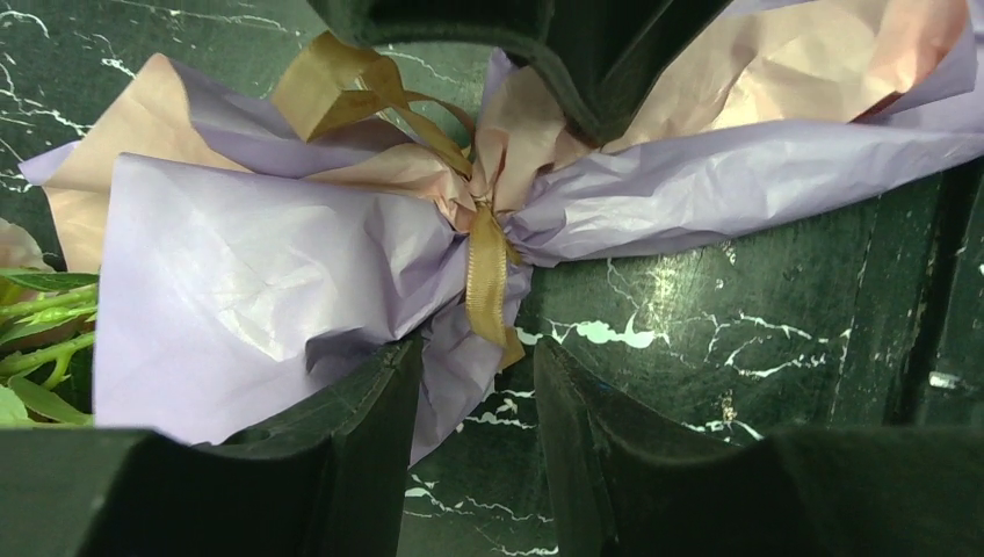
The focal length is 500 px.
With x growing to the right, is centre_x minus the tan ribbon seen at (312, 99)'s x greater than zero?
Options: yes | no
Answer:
yes
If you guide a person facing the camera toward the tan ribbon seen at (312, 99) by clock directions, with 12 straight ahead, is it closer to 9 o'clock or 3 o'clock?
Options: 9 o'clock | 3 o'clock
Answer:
3 o'clock
